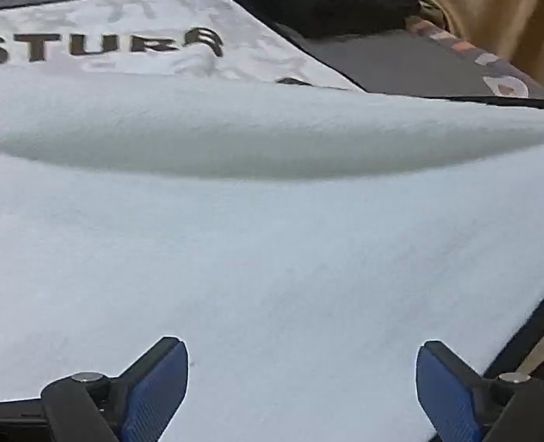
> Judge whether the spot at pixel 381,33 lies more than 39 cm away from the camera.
Yes
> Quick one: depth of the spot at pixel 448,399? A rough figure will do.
Approx. 12 cm
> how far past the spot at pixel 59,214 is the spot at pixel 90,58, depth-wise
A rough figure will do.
Approx. 20 cm
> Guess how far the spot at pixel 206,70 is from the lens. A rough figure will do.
Approx. 52 cm
